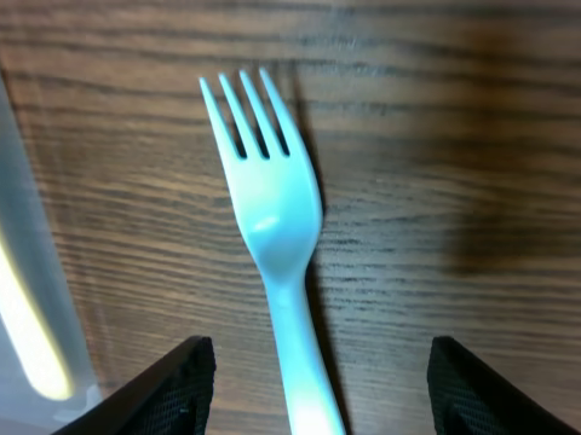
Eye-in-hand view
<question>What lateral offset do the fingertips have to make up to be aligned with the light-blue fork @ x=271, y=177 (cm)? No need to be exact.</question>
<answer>left: 1 cm</answer>
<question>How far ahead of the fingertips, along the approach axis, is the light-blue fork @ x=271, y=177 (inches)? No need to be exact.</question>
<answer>1 in</answer>
